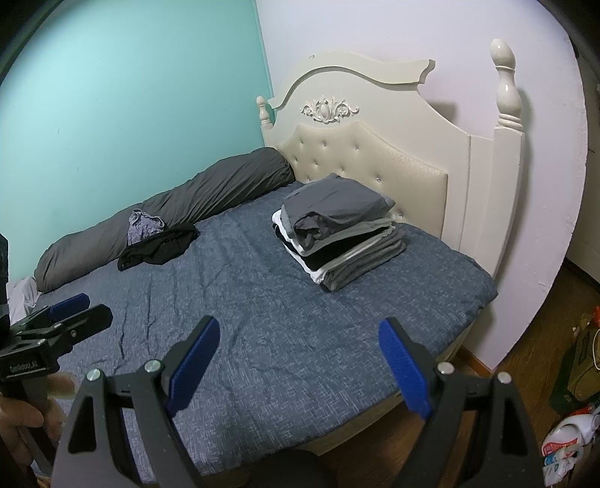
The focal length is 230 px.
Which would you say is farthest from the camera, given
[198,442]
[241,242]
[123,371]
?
[241,242]

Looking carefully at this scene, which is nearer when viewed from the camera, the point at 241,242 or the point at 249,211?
the point at 241,242

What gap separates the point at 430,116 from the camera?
17.28 inches

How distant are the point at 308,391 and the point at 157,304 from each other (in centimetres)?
56.3

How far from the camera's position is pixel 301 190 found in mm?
618

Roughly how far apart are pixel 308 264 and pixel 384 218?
8.35 inches

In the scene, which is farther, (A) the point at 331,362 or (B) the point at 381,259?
(B) the point at 381,259

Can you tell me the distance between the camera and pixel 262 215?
3.419ft

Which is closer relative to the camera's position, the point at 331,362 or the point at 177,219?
the point at 331,362

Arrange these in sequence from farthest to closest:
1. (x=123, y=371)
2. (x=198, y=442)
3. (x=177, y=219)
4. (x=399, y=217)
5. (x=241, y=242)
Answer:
(x=177, y=219)
(x=241, y=242)
(x=399, y=217)
(x=123, y=371)
(x=198, y=442)

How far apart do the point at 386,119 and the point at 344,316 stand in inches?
22.32

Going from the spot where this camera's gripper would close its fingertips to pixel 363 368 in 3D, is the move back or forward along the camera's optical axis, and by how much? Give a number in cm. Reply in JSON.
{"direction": "forward", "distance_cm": 24.0}

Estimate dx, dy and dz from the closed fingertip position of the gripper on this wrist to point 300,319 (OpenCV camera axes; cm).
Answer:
(-0.1, 9.9, 38.0)

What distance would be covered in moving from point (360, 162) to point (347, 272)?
424mm

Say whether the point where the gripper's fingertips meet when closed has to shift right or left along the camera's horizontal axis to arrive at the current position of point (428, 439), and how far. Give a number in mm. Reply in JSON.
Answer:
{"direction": "right", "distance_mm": 37}

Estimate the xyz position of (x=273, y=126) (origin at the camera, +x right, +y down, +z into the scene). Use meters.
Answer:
(-0.168, -0.810, 1.253)

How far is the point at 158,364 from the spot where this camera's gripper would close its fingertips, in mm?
81

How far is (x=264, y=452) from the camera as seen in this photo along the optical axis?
27.7cm

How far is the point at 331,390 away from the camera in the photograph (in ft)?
1.150

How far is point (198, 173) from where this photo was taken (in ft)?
4.073

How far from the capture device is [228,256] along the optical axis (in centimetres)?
80.8

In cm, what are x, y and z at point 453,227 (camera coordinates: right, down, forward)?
(42.3, -8.6, 53.9)

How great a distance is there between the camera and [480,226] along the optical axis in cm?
45.2

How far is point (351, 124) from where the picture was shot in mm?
694

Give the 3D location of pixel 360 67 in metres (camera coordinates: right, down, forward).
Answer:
(0.180, -0.580, 0.509)

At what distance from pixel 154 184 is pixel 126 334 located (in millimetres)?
1038

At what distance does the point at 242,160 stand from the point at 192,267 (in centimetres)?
69.7
